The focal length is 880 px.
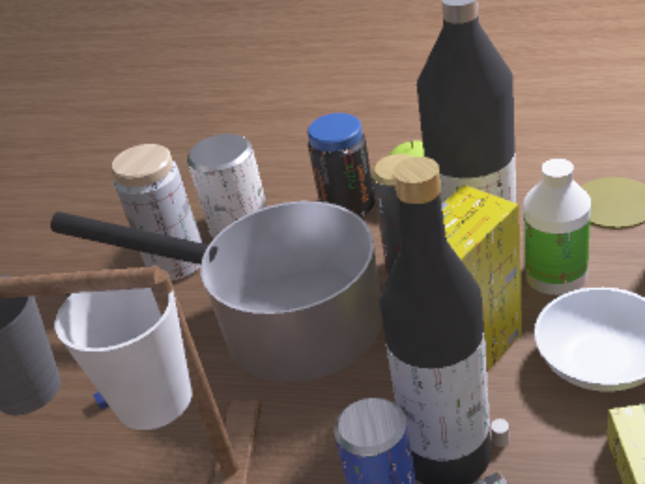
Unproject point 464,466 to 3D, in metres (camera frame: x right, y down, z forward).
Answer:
(0.117, 0.186, 0.716)

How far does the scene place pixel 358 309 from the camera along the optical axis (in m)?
0.836

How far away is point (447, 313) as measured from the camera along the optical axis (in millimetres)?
615

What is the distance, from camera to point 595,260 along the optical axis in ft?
3.031

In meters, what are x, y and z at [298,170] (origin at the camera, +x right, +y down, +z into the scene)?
(-0.031, -0.092, 1.149)

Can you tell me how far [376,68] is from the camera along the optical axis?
1335 mm

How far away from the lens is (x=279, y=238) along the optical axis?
95.3 cm

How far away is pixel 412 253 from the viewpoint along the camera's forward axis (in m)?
0.605

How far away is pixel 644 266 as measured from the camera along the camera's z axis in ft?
2.968

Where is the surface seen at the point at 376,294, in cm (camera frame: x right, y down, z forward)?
(5.4, 5.2, 87.1)

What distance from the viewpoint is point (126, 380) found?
24.80 inches

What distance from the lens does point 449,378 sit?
64.8 centimetres
